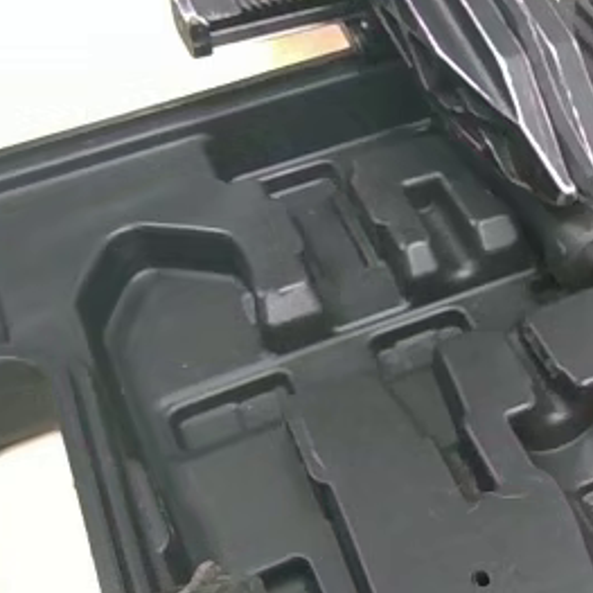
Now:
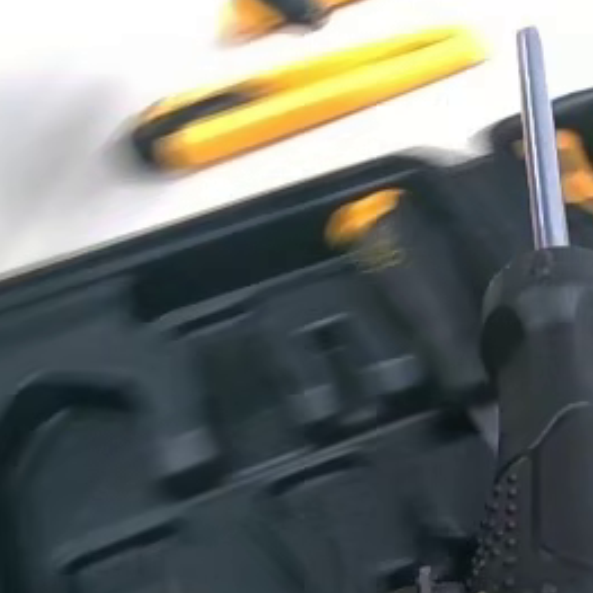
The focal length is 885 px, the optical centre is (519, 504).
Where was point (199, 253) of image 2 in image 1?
[274, 112]
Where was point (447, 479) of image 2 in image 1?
[558, 328]
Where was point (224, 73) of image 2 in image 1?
out of view
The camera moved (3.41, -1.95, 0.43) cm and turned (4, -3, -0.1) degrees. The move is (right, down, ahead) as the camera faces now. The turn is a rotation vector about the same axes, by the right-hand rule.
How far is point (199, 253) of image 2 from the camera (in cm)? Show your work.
Match in image 1: (274, 112)
Lens distortion: small
Without the rotation = (274, 112) rotated by (-4, 3, 0.1) degrees = (330, 188)
Shift in x = 330 − 199 = 131 px
Pixels from centre = 330 − 519 = -189 px
Depth = (focal length × move right − pixels from centre × move ahead) ÷ shift = (885 × 3.41 − (-189) × 0.43) ÷ 131 = (3017.85 − (-81.27)) ÷ 131 = 3099.12 ÷ 131 = 23.7 cm
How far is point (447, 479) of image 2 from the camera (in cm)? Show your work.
Match in image 1: (558, 328)
Lens distortion: small
Without the rotation = (558, 328) rotated by (-4, 3, 0.1) degrees = (604, 391)
Shift in x = 604 − 447 = 157 px
Pixels from centre = 604 − 519 = 85 px
Depth = (focal length × move right − pixels from centre × move ahead) ÷ shift = (885 × 3.41 − 85 × 0.43) ÷ 157 = (3017.85 − 36.55) ÷ 157 = 2981.3 ÷ 157 = 19.0 cm
